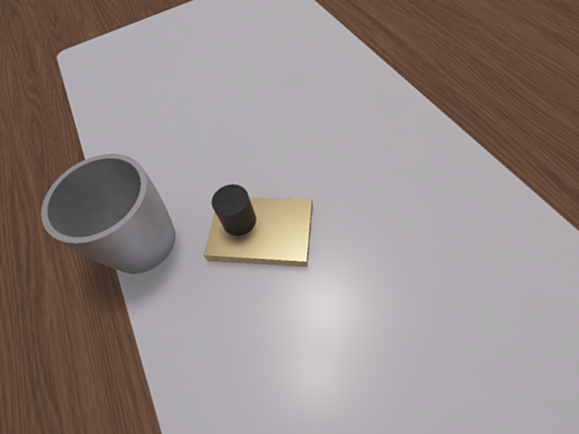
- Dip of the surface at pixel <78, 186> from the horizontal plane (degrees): 87 degrees
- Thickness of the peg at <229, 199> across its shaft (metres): 0.026 metres
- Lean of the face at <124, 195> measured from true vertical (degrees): 7 degrees
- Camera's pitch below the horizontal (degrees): 59 degrees
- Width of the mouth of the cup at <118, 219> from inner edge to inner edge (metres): 0.060 metres
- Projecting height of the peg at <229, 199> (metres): 0.029 metres
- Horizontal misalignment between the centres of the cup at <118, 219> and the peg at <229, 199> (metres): 0.080 metres
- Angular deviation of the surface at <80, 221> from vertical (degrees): 6 degrees
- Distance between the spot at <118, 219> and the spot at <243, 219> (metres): 0.109 metres
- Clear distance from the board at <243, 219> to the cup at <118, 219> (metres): 0.028 metres
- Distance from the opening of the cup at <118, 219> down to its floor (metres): 0.061 metres
